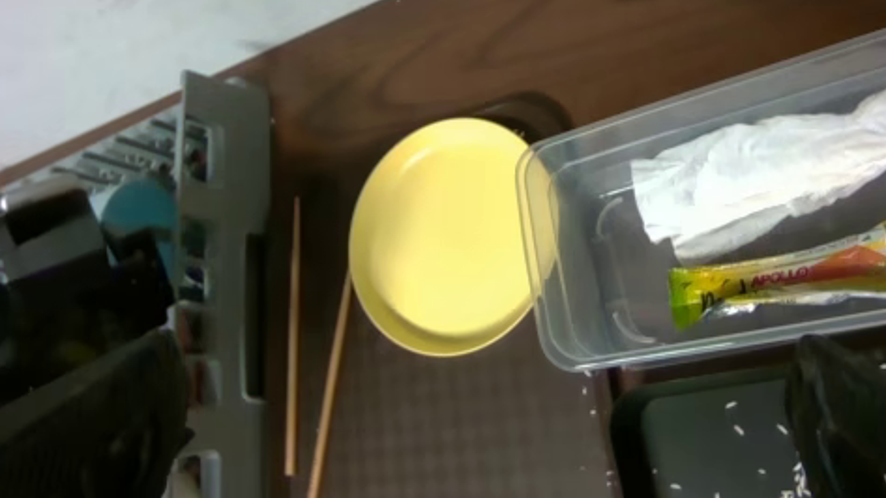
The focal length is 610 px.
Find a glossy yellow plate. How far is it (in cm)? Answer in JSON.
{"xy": [437, 261], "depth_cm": 49.2}
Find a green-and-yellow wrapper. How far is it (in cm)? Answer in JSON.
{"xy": [862, 266], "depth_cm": 33.8}
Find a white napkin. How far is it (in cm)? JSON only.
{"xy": [761, 173], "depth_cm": 36.9}
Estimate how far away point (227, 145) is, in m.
0.578
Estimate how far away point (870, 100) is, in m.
0.340
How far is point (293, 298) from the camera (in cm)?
54.6
